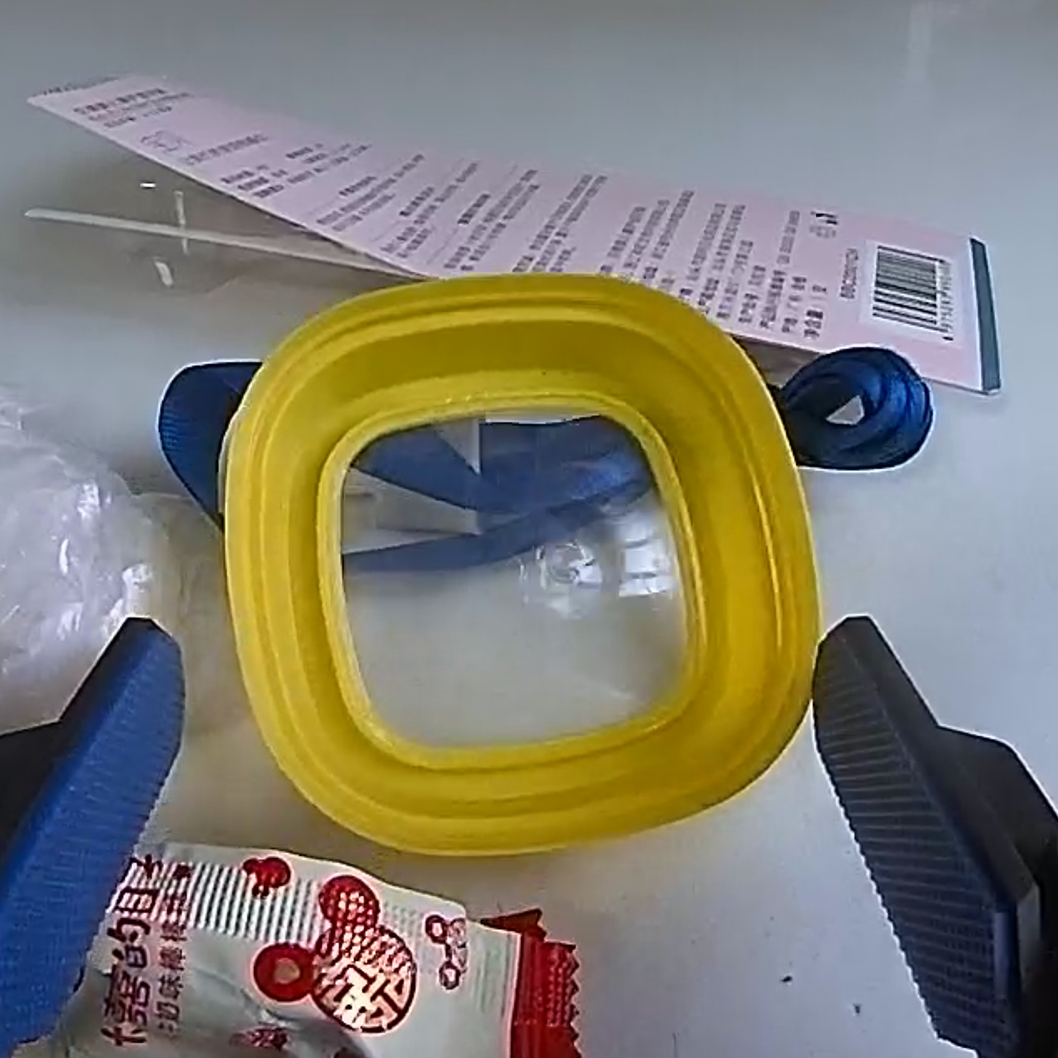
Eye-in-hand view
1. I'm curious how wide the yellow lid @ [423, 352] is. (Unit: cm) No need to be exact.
7 centimeters.
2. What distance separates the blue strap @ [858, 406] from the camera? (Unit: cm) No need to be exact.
15 centimeters.
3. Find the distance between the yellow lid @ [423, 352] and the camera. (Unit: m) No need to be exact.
0.14 meters.
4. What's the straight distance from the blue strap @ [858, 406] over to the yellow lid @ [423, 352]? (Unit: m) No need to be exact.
0.06 meters.
